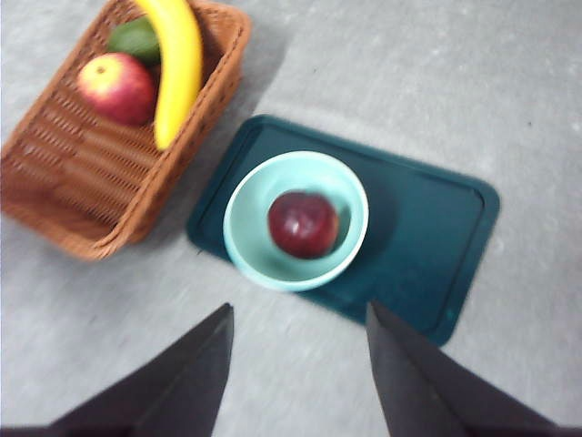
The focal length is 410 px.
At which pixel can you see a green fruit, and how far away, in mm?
[135,38], 438 mm

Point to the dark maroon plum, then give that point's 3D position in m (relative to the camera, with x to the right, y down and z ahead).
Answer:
[305,225], at (0.005, 0.007, 0.331)

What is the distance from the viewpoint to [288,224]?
0.335m

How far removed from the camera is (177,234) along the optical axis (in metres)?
0.421

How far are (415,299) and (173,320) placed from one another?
0.223 meters

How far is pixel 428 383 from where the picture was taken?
0.077 metres

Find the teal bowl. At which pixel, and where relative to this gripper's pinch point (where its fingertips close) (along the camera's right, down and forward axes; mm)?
(252, 238), offset (-42, -10, 245)

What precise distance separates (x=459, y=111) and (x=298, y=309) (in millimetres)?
247

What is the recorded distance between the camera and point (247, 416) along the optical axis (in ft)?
1.130

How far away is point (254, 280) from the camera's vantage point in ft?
1.270

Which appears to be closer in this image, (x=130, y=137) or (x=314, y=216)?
(x=314, y=216)

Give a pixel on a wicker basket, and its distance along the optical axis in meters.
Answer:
[83, 182], 0.459 meters

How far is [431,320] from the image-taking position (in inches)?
13.33

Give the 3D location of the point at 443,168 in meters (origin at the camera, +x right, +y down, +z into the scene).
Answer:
(0.134, -0.045, 0.381)

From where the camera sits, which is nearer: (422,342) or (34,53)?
(422,342)

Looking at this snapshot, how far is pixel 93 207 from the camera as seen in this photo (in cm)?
44.4

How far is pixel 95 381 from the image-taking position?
38.3cm

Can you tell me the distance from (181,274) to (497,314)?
11.27 inches

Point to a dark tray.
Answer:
[427,256]

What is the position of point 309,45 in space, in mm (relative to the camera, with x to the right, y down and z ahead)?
(13, -198, 473)

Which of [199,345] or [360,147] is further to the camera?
[360,147]

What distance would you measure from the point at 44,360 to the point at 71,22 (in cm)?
45.4
